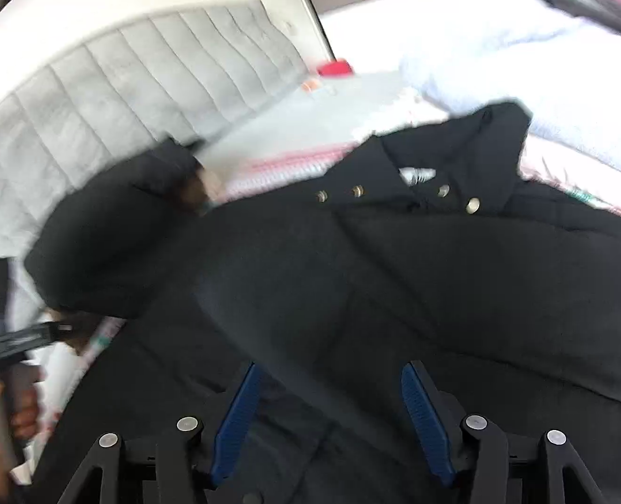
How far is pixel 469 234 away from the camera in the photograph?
0.584ft

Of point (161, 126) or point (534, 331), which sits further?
point (161, 126)

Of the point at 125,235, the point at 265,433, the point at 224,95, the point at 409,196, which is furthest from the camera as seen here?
the point at 224,95

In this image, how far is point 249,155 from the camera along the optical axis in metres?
0.645

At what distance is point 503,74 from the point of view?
0.684 ft

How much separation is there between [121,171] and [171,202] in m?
0.120

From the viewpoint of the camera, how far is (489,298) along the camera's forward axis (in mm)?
141

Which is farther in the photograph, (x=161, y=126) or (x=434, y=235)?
(x=161, y=126)

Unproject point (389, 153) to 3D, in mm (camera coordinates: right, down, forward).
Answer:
(87, -114, 311)

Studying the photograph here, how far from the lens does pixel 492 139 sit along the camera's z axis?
0.207 m

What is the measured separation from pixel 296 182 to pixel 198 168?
28.0 centimetres

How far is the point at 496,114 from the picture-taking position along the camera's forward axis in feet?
0.694

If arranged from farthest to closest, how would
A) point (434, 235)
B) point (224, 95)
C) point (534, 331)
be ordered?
point (224, 95), point (434, 235), point (534, 331)

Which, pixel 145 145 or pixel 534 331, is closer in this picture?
pixel 534 331

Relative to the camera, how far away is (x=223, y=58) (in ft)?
3.182

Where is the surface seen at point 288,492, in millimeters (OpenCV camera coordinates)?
(-15, 129, 119)

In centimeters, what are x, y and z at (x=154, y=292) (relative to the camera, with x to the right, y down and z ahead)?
(-18.0, 4.1, 30.0)

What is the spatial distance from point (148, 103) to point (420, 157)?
887 mm

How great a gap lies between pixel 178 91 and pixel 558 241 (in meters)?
1.083

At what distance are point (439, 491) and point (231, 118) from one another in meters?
1.159

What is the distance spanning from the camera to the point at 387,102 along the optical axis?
61.7 centimetres

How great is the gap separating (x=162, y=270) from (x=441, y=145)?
1.099ft

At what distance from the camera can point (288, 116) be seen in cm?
85.1
